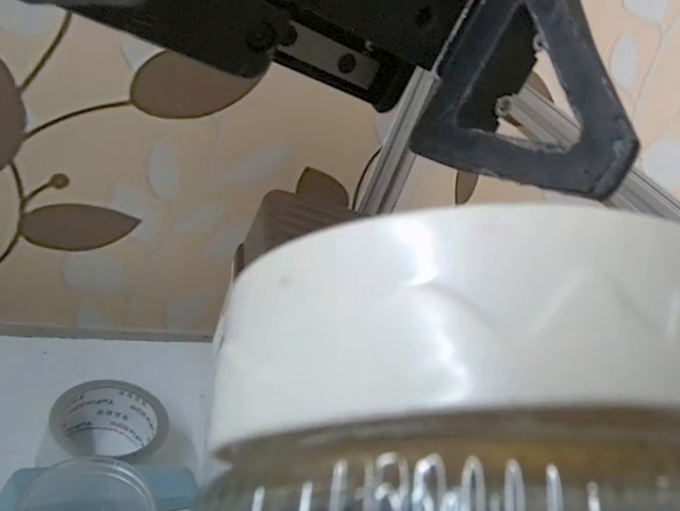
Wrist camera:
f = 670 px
Which one is more in the foreground, pixel [87, 139] or pixel [306, 46]?
=> pixel [306, 46]
Which is further off, pixel [171, 30] or pixel [502, 321]?
=> pixel [171, 30]
In this picture, how far from the camera is pixel [652, 15]?
=> 568 mm
what is distance between pixel [306, 46] and pixel [171, 30]
=> 39 mm
Distance from camera to pixel [120, 348]: does it exceed 600 mm?
=> yes
Depth reading at pixel [431, 311]?
=> 71 mm
